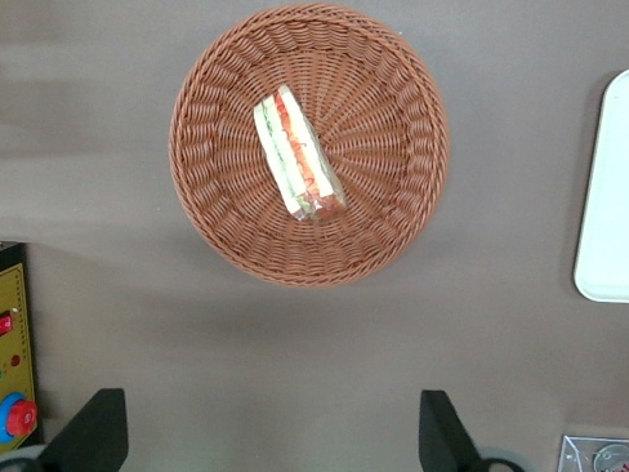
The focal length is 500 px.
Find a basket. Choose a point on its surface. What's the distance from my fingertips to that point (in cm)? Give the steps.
Where the fingertips would meet: pixel (277, 397), depth ≈ 16.3 cm
Basket: pixel (364, 88), depth ≈ 55.2 cm
Forward = object depth - fingertip depth = 55.2 - 16.3 = 38.9 cm
Right of the fingertips ≈ 6.7 cm
Down from the fingertips ≈ -21.7 cm
Straight-line distance = √(forward² + right² + down²) = √(38.9² + 6.7² + (-21.7)²) = 45.0 cm
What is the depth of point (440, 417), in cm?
12.8
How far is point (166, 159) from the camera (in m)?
0.59
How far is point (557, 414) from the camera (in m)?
0.64
